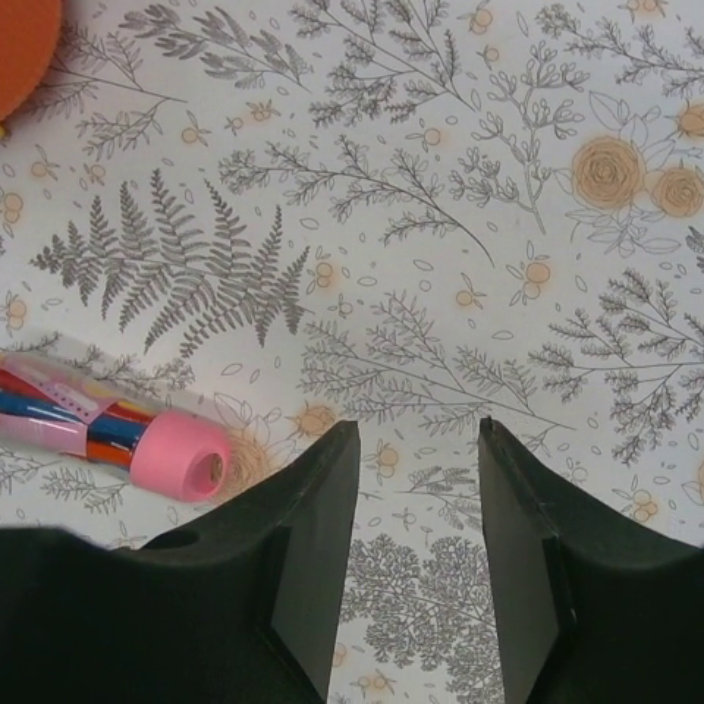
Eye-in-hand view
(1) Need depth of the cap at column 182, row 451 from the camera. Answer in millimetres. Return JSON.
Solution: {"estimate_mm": 286}
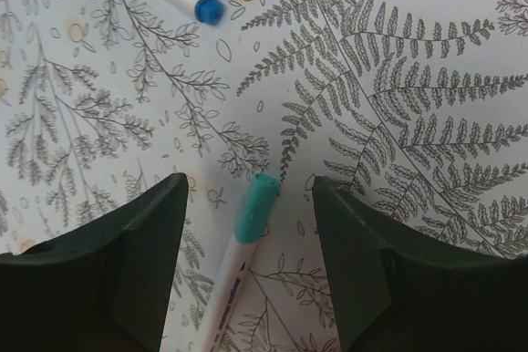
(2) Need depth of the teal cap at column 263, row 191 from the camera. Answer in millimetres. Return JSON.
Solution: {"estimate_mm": 157}
